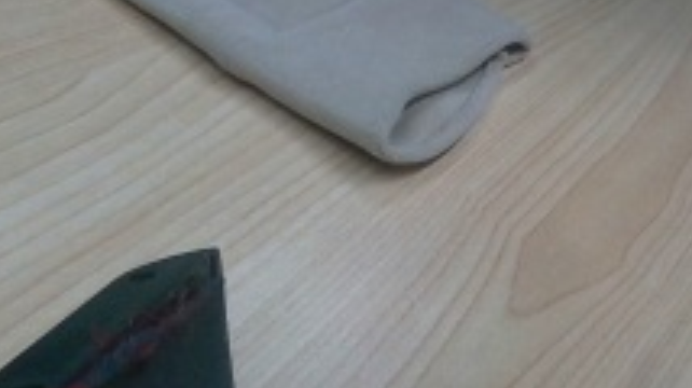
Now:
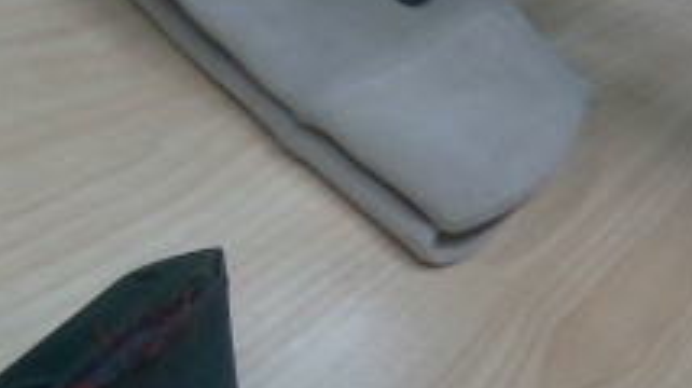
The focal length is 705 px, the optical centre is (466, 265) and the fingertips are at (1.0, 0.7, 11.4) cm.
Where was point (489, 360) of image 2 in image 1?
[455, 273]
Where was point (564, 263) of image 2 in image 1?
[530, 173]
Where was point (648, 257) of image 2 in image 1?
[618, 164]
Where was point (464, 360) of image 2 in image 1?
[427, 274]
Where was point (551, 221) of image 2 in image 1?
[514, 133]
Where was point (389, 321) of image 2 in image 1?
[343, 241]
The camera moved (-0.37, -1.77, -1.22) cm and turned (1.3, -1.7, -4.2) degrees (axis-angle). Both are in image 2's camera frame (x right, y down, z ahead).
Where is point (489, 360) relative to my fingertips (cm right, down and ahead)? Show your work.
Match in image 1: (455, 273)
Lens distortion: small
Corrected for the turn = (455, 273) rotated by (-1.3, 1.7, 4.2) degrees = (475, 289)
Disparity in y = 289 - 360 = -71 px
Pixels from centre = 289 - 265 = 24 px
Depth = (focal length * move down - pixels from centre * move ahead) / disparity = (705 * (-1.77) - 24 * (-1.22)) / (-71) = (-1247.85 - (-29.28)) / (-71) = -1218.57 / (-71) = 17.2 cm
Right of the camera = (x - centre x) * depth / focal length = (489 - 466) * 17.2 / 705 = 0.6 cm
Down from the camera = (y - centre y) * depth / focal length = (360 - 265) * 17.2 / 705 = 2.3 cm
Offset = (right, down, depth) - fingertips = (0.6, 2.3, 17.2) - (1.0, 0.7, 11.4) = (-0.4, 1.6, 5.8) cm
Would the fingertips close on that exact spot? no
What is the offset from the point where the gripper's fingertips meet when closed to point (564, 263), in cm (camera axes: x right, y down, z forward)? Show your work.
Match in image 1: (530, 173)
Lens distortion: small
Corrected for the turn = (530, 173) rotated by (-1.3, 1.7, 4.2) degrees = (557, 195)
Disparity in y = 195 - 263 = -68 px
Pixels from centre = 195 - 265 = -70 px
Depth = (focal length * move down - pixels from centre * move ahead) / disparity = (705 * (-1.77) - (-70) * (-1.22)) / (-68) = (-1247.85 - 85.4) / (-68) = -1333.25 / (-68) = 19.6 cm
Right of the camera = (x - centre x) * depth / focal length = (564 - 466) * 19.6 / 705 = 2.7 cm
Down from the camera = (y - centre y) * depth / focal length = (263 - 265) * 19.6 / 705 = -0.1 cm
Offset = (right, down, depth) - fingertips = (2.7, -0.1, 19.6) - (1.0, 0.7, 11.4) = (1.7, -0.8, 8.2) cm
Would the fingertips close on that exact spot? no
